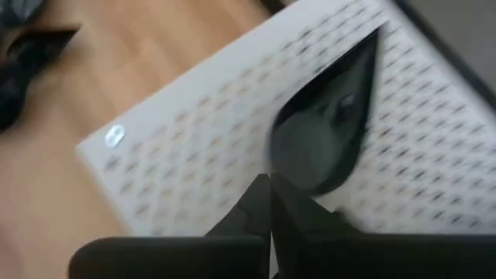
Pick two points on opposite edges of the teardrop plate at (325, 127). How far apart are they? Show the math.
True size ≈ 4.7 cm
Opposite edges: (292, 97), (367, 119)
Size in pixels = √((367 − 292)² + (119 − 97)²) = 78 px
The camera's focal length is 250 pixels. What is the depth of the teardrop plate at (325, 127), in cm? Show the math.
Distance = focal length × true size ÷ size in pixels = 250 × 4.7 ÷ 78 = 15.1 cm
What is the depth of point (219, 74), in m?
0.156
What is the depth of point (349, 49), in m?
0.162
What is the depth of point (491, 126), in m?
0.154
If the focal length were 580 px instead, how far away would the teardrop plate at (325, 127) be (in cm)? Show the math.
Distance = focal length × true size ÷ size in pixels = 580 × 4.7 ÷ 78 = 34.9 cm
